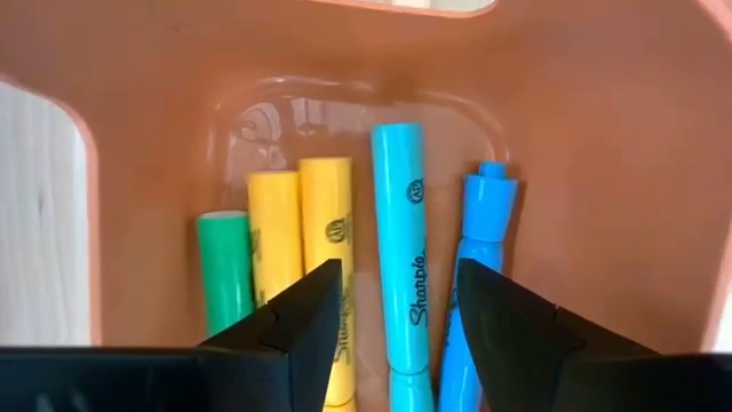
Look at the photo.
From the viewpoint of someone looking back toward the camera, is the yellow marker seen at (272, 184) left of the blue marker seen at (395, 137)?
no
If the blue marker seen at (395, 137) tows the yellow marker seen at (272, 184) behind it, which way is the pair heading in the image, right or left?
right
